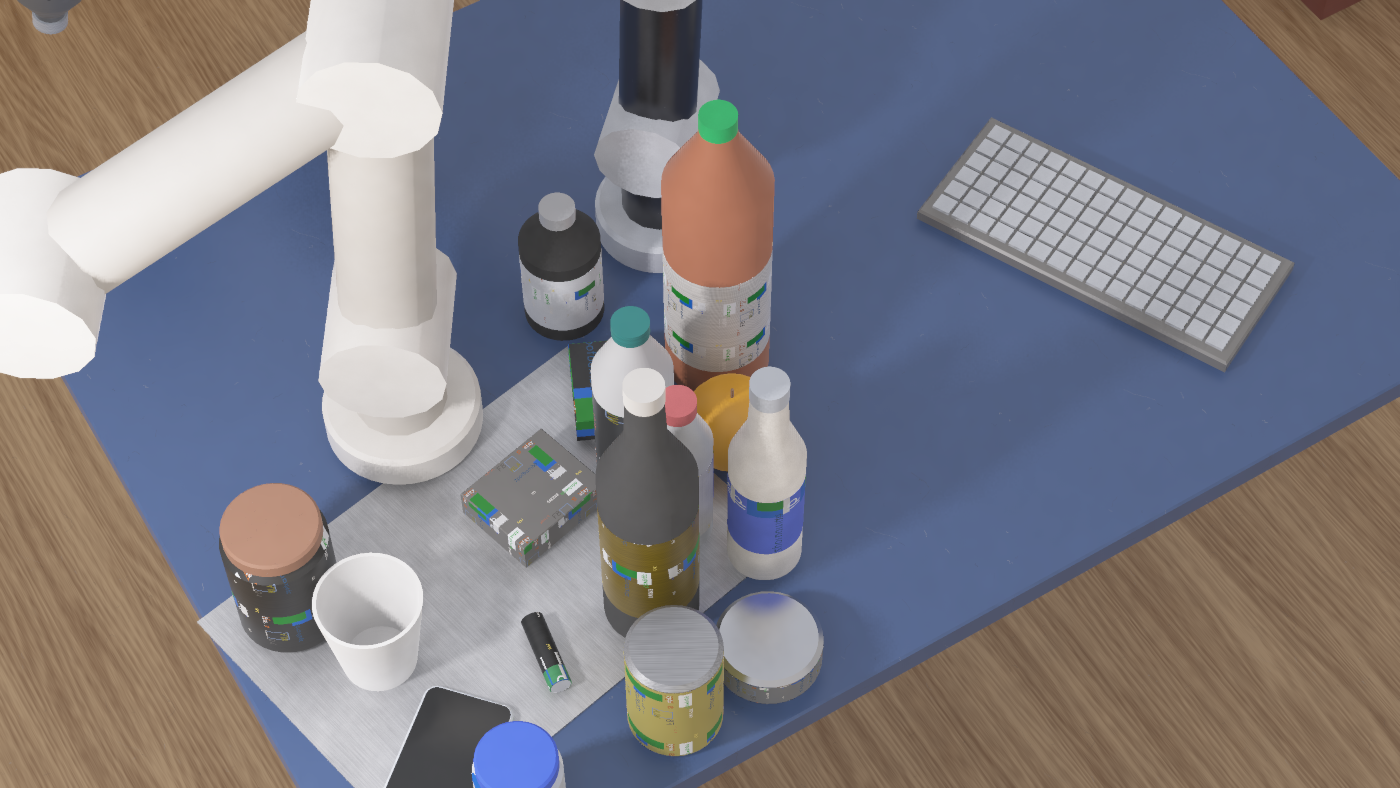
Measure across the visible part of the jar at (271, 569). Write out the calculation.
Physical size: about 8.0 cm
Edges: (229, 580), (334, 554)
Size in the image = sqrt((334 - 229)^2 + (580 - 554)^2) = 108 px
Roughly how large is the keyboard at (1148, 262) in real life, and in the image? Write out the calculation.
Physical size: about 30.0 cm
Edges: (953, 165), (1260, 318)
Size in the image = sqrt((1260 - 953)^2 + (318 - 165)^2) = 343 px
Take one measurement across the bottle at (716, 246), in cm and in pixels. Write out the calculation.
Physical size: about 8.6 cm
Edges: (662, 246), (772, 246)
Size in the image = 772 - 662 = 110 px
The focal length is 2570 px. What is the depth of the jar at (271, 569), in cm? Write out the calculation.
Depth = focal length * physical size / size in the image = 2570 * 8.0 / 108 = 190.4 cm
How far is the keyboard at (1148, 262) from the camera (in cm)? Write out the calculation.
Depth = focal length * physical size / size in the image = 2570 * 30.0 / 343 = 224.8 cm
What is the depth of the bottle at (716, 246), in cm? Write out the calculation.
Depth = focal length * physical size / size in the image = 2570 * 8.6 / 110 = 200.9 cm
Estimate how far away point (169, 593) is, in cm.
295.2
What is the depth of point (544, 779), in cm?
184.4
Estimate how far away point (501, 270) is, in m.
2.23
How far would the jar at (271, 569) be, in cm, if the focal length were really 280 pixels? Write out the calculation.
Depth = focal length * physical size / size in the image = 280 * 8.0 / 108 = 20.7 cm
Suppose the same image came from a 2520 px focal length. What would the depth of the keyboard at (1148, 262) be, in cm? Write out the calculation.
Depth = focal length * physical size / size in the image = 2520 * 30.0 / 343 = 220.4 cm
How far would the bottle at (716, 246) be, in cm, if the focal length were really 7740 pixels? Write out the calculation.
Depth = focal length * physical size / size in the image = 7740 * 8.6 / 110 = 605.1 cm
